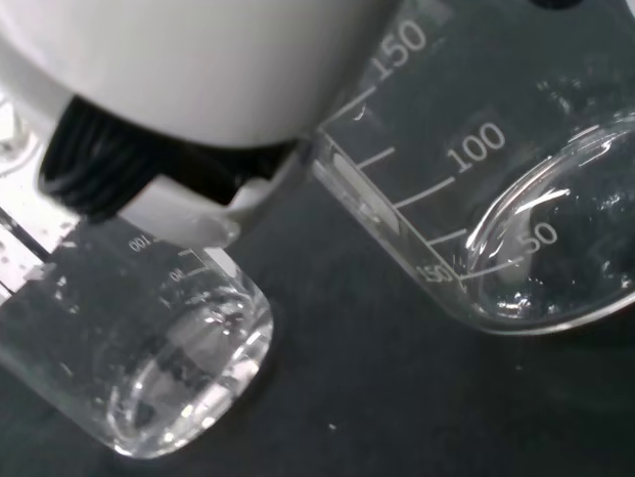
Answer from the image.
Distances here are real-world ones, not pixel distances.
The vector from point 230,387 to point 388,316 has a length of 2 inches.
The camera sees point 132,380 at a depth of 7 inches.
Subtracting the depth of point 388,316 from that of point 34,434 gives 3 inches.
The direct distance between point 132,380 and point 352,328 works out to 3 inches.
The distance between the lens and point 352,328 is 7 inches.
distance from point 34,434 to point 335,296 is roughly 6 inches
The estimated depth of point 335,296 from the camera is 7 inches.
Of point 230,387 and point 538,414, the one in front from the camera's view is point 538,414.
